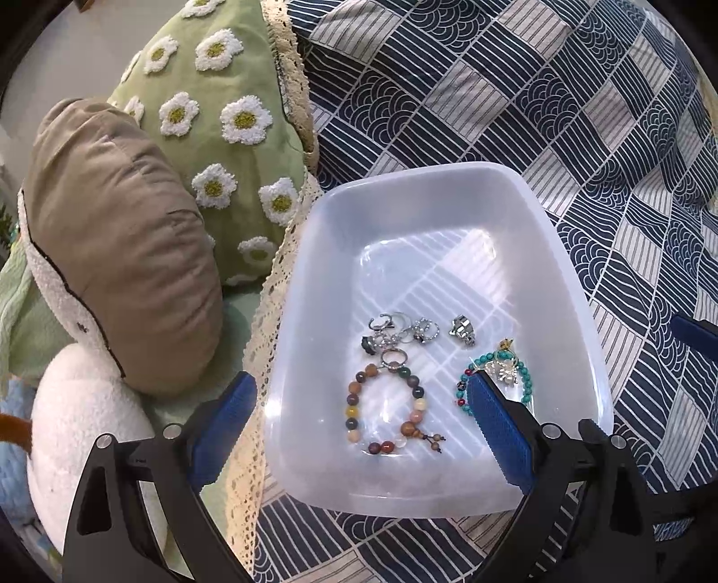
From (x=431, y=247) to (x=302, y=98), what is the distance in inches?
8.43

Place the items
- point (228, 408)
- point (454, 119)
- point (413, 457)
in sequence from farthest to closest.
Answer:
point (454, 119) → point (413, 457) → point (228, 408)

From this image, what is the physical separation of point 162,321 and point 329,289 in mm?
143

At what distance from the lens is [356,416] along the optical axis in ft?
0.688

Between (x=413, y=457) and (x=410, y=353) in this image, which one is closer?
(x=413, y=457)

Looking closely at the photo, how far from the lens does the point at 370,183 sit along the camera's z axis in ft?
0.873

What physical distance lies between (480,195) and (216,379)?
0.349m

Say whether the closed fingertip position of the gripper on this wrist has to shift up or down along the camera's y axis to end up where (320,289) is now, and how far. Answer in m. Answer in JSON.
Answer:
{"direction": "up", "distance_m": 0.042}

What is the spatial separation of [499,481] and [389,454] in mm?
88

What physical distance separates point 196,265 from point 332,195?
0.520 feet

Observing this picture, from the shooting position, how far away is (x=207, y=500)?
0.632 ft

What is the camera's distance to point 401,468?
178 mm

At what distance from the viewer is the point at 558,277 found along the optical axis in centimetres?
15.4

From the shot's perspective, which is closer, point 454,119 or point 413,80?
point 413,80

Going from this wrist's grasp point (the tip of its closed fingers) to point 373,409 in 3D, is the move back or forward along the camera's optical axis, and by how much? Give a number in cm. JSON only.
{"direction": "forward", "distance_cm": 8.0}

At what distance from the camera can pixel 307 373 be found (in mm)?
189

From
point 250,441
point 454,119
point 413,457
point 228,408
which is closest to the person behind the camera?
point 228,408

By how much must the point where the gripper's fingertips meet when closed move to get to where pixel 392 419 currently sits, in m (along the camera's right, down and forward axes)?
(0.027, 0.061, 0.071)

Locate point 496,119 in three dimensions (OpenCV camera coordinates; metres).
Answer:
(0.154, -0.199, 0.233)

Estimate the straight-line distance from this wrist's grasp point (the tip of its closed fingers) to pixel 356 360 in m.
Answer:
0.110

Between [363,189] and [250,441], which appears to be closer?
[250,441]

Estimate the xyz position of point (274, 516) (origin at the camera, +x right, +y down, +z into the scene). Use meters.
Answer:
(-0.073, 0.190, 0.176)

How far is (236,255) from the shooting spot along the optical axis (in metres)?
0.278

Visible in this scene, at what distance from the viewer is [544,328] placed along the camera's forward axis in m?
0.174

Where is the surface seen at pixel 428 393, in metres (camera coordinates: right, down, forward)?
(0.055, 0.076, 0.205)

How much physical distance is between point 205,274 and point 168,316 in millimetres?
42

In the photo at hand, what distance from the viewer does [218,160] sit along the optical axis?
0.203 metres
